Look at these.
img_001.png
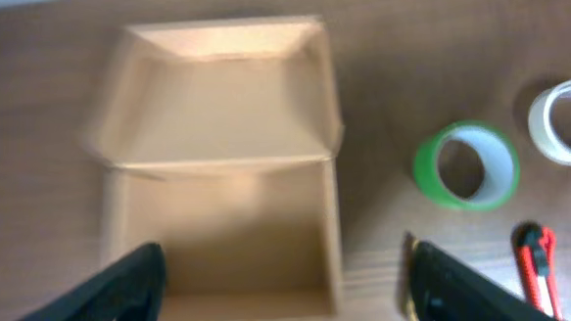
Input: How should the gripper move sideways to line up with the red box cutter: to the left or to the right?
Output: right
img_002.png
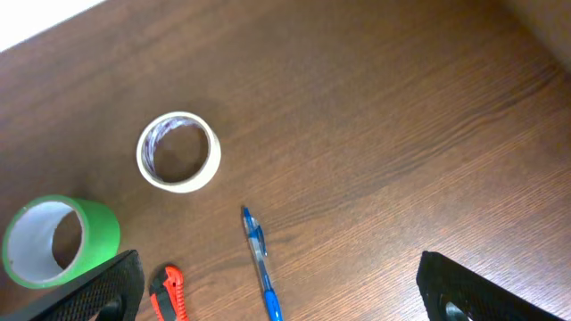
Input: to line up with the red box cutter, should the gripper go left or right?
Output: left
